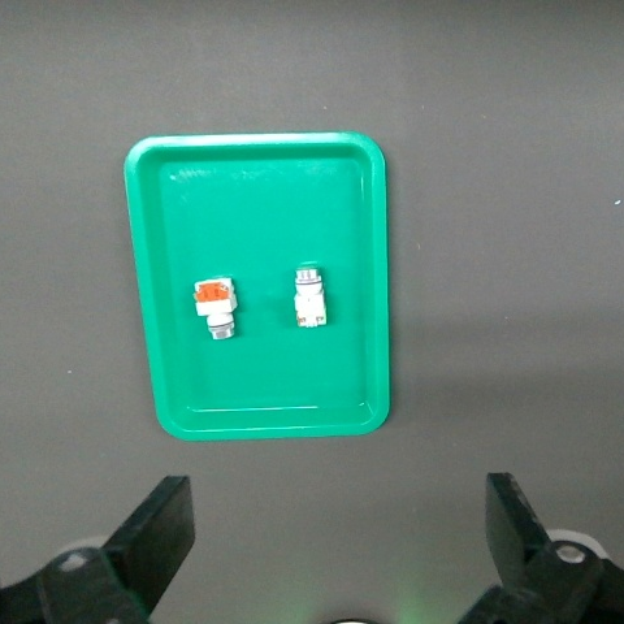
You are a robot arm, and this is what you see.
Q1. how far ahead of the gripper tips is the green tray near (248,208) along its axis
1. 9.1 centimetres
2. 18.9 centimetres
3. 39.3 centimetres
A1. 3.

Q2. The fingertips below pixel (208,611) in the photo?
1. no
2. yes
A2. 1.

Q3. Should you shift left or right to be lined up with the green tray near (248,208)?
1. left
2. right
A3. 1.

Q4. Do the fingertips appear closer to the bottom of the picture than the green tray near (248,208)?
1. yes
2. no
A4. 1.

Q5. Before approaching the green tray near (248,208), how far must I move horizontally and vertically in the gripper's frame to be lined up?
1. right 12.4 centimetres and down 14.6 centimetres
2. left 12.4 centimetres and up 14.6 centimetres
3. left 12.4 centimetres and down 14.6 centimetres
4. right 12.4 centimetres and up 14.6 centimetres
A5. 2.

